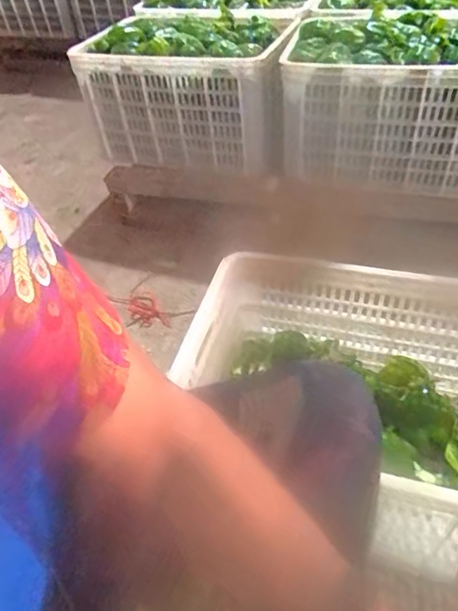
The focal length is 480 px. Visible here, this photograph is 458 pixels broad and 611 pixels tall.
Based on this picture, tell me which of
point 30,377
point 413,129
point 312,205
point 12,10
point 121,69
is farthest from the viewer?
point 12,10

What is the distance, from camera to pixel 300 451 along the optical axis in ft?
1.335

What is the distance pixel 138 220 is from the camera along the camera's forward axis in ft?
4.204

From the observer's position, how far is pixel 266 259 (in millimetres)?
845

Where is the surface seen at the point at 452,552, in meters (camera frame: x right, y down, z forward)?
(0.296, 0.327, 0.631)

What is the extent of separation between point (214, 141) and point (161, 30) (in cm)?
28.5

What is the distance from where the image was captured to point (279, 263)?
83.7cm

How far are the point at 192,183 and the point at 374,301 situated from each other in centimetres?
68.8

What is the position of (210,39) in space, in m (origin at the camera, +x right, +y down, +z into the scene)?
(-0.043, -0.613, 1.100)

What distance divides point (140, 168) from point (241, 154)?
29.3 centimetres

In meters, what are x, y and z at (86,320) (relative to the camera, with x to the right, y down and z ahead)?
(-0.079, 0.008, 0.265)

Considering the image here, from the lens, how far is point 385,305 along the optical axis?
0.794 meters

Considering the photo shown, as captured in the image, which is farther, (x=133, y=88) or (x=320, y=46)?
(x=133, y=88)

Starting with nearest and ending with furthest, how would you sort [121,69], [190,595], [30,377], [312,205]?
[30,377] < [190,595] < [121,69] < [312,205]

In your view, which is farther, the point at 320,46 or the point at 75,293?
the point at 320,46

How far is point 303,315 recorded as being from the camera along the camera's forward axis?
0.877m

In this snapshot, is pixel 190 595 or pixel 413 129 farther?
pixel 413 129

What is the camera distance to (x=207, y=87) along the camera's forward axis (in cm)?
106.5

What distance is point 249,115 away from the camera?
3.638 ft

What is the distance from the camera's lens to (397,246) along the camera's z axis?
122.4 centimetres

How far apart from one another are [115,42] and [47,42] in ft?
3.640

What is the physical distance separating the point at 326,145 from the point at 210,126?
282 mm

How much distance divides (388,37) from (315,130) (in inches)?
9.13
